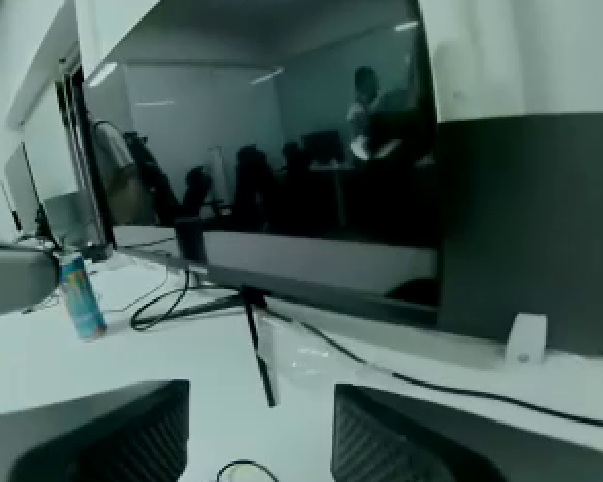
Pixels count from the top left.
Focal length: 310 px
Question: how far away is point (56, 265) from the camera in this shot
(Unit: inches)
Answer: 4.8 in

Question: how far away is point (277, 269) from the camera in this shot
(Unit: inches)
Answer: 12.7 in

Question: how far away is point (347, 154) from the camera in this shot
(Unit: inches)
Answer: 9.3 in

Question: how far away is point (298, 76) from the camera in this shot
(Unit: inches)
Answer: 9.2 in

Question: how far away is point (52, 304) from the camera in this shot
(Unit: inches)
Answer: 23.4 in

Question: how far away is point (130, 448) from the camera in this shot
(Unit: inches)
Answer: 2.4 in

